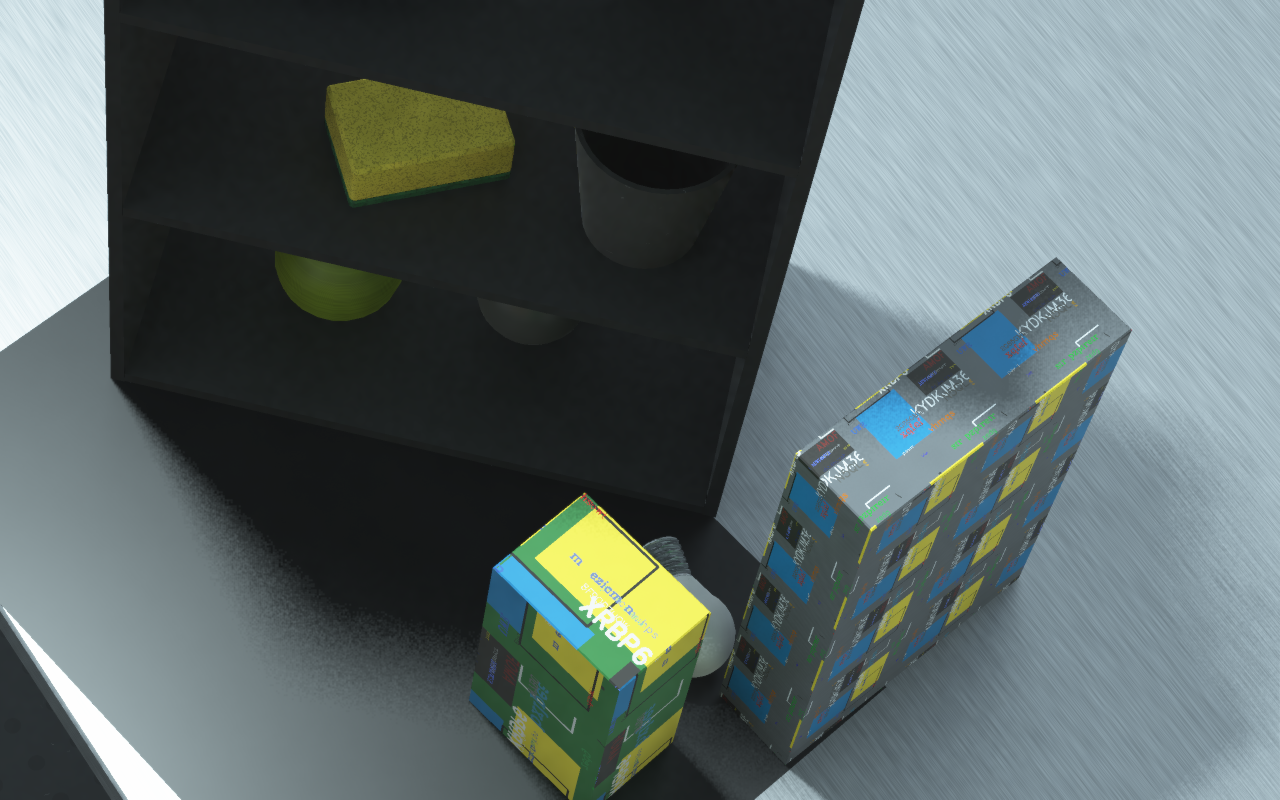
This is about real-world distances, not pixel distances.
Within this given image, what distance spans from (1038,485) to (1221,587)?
204 millimetres

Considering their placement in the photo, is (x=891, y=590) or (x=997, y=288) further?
(x=997, y=288)

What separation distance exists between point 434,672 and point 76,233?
34.9 cm

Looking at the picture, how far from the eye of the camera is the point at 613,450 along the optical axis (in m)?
2.10

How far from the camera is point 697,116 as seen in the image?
179.1cm

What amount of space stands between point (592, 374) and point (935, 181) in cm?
26.2

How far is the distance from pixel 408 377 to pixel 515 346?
0.218 ft

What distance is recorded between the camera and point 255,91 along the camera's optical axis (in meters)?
1.98

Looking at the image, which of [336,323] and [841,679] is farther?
[336,323]

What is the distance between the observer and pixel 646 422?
2111 millimetres

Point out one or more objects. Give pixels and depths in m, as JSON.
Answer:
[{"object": "box", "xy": [918, 507], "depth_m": 1.810}]

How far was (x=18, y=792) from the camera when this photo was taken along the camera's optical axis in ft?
8.86

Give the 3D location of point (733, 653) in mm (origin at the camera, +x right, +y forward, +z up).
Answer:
(51, 1991, -138)

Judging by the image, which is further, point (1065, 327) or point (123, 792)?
point (123, 792)

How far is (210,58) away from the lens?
6.521 ft

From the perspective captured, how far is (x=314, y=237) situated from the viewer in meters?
1.94

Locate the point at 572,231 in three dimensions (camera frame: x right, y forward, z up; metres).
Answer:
(-0.036, 1.960, 0.091)

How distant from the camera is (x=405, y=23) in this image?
179.8 cm
